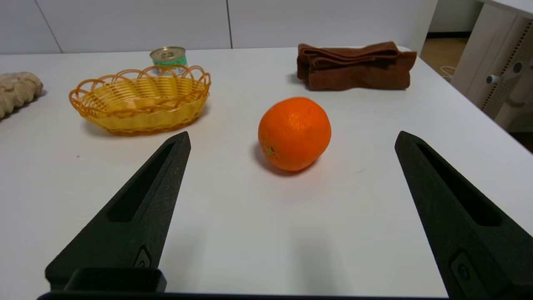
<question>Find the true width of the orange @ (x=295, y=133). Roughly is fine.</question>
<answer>The orange @ (x=295, y=133): about 8 centimeters.</answer>
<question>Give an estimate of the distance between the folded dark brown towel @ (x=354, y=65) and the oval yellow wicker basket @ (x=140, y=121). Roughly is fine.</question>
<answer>It's about 32 centimeters.</answer>
